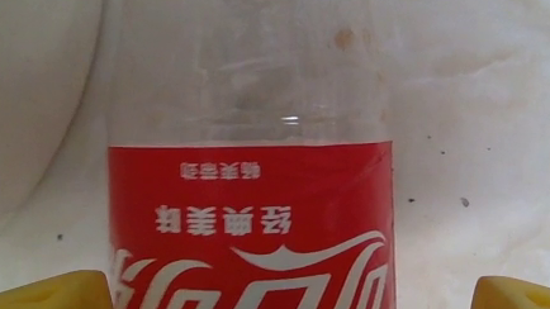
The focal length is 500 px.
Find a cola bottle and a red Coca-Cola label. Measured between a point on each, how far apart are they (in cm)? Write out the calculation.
Cola bottle: pixel (251, 201), depth ~ 8.3 cm
Red Coca-Cola label: pixel (254, 251), depth ~ 8.3 cm
Offset across the image ~ 0.8 cm
Depth offset = 8.3 - 8.3 = 0.0 cm
Straight-line distance = sqrt(offset across the image**2 + depth offset**2) = sqrt(0.8**2 + 0.0**2) = 0.8 cm
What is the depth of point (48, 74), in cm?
12.1
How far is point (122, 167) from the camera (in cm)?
9.3
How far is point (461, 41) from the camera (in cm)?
14.0
